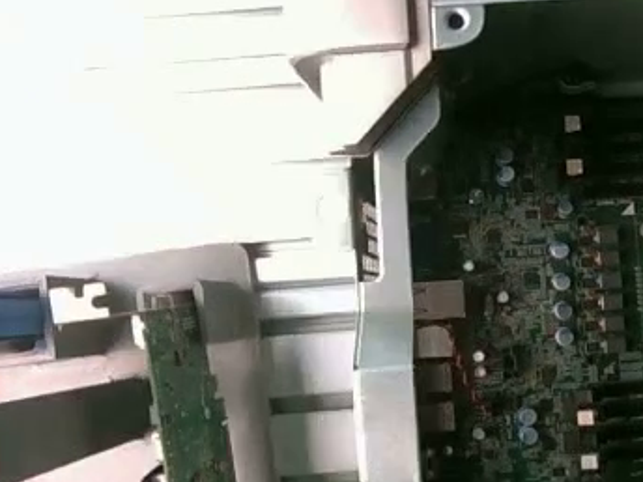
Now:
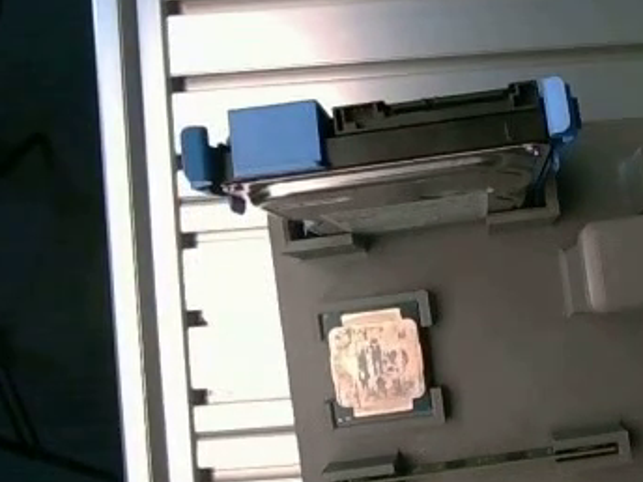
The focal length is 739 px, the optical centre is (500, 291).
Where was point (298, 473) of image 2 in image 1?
out of view
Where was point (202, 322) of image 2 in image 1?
out of view
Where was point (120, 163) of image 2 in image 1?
out of view
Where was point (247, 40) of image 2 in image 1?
out of view
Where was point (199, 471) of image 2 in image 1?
out of view
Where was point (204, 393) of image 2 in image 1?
out of view
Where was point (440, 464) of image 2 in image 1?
out of view
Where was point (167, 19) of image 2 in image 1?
out of view
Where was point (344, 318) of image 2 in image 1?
out of view
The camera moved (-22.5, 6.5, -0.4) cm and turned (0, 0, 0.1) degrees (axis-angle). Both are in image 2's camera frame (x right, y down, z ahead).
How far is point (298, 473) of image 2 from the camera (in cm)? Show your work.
In image 1: out of view, so can't triangulate
Depth ≈ 37.1 cm
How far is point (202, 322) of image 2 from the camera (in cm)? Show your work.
In image 1: out of view, so can't triangulate
Depth ≈ 37.7 cm
